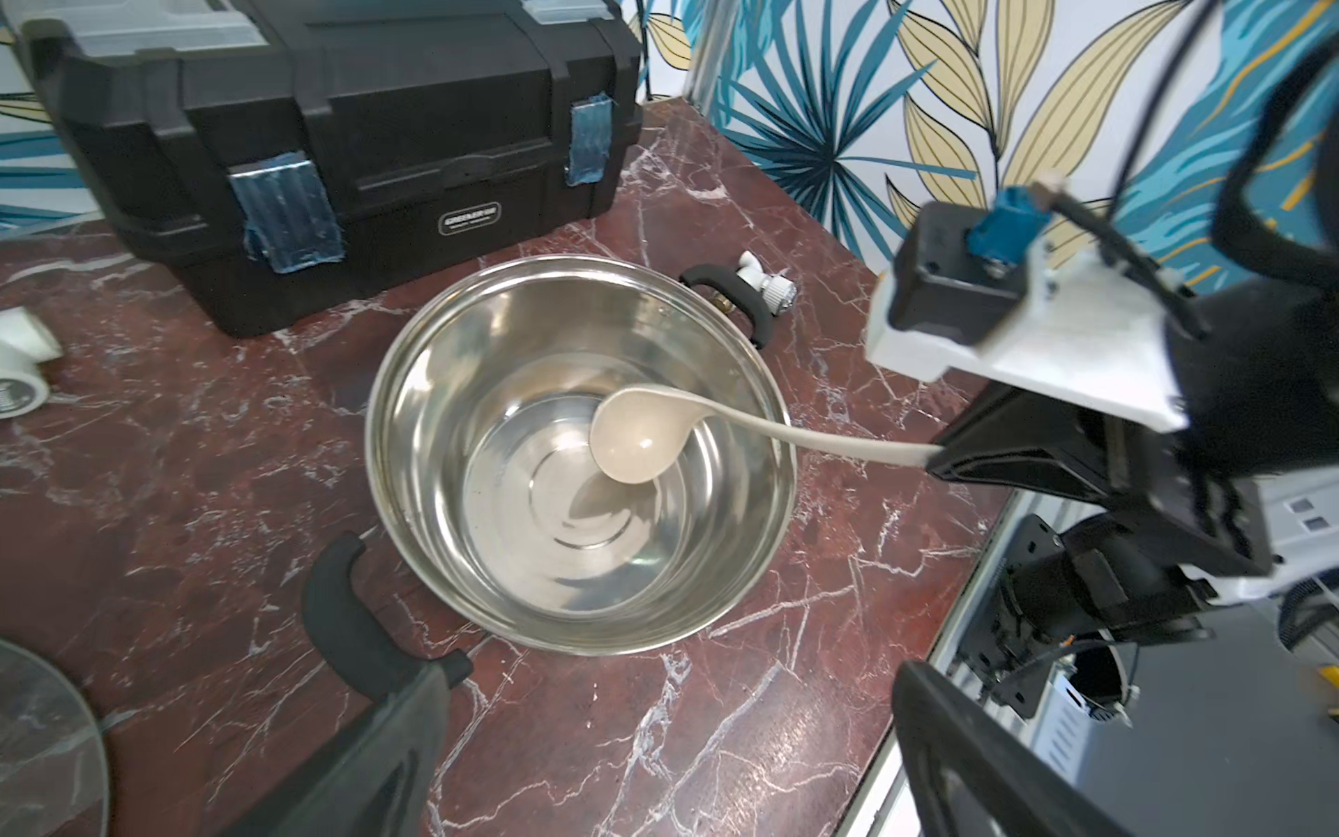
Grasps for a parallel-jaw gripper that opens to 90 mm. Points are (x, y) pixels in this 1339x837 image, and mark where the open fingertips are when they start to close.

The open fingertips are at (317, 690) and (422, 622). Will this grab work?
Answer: Yes

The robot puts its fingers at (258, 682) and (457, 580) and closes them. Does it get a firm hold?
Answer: No

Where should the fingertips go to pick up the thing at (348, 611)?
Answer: [[298, 658], [405, 599]]

